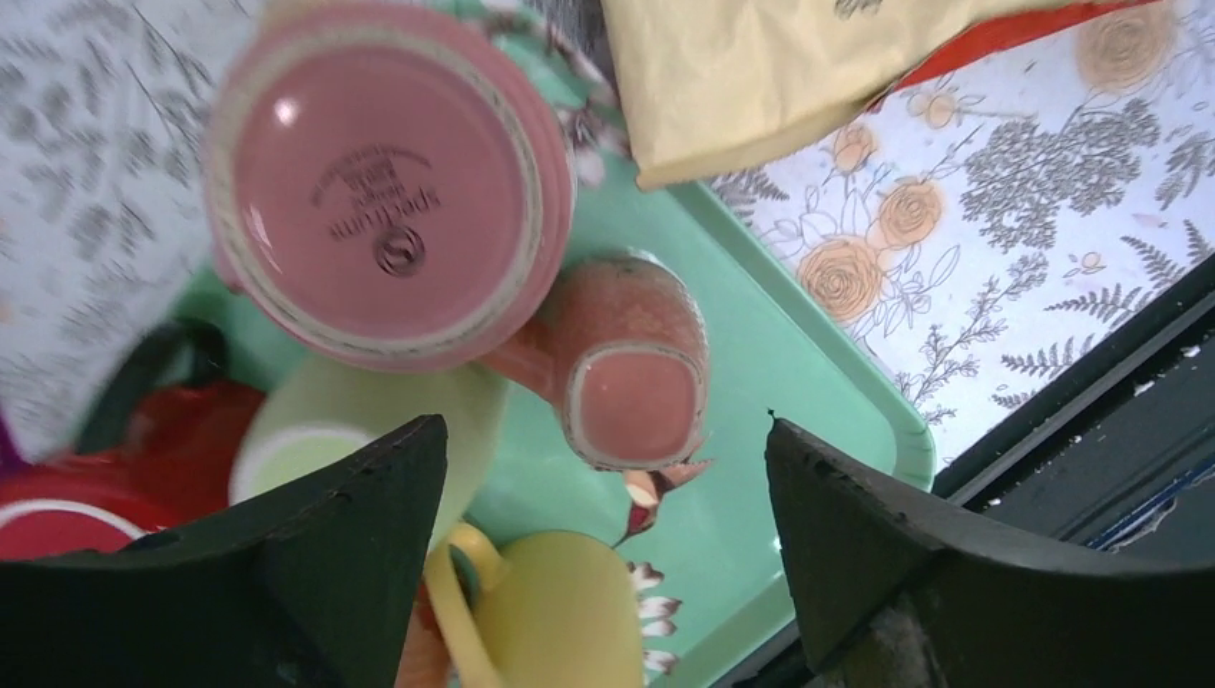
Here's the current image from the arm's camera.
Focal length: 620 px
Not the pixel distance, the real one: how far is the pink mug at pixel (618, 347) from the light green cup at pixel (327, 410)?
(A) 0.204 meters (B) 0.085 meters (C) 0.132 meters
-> B
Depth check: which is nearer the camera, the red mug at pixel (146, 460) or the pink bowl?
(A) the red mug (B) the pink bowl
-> B
